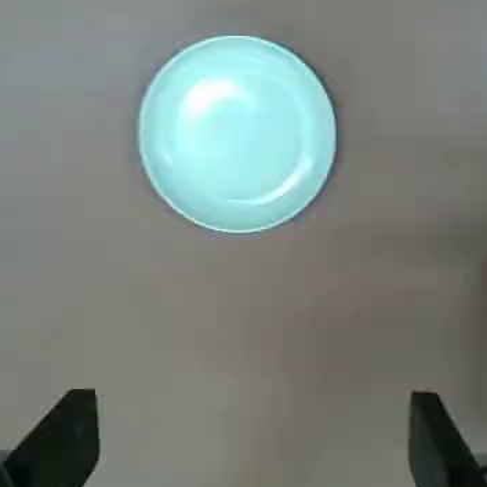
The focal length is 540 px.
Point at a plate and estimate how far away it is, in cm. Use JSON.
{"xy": [237, 131], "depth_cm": 55.9}
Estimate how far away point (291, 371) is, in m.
0.631
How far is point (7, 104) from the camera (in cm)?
56.5
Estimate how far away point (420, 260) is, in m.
0.600
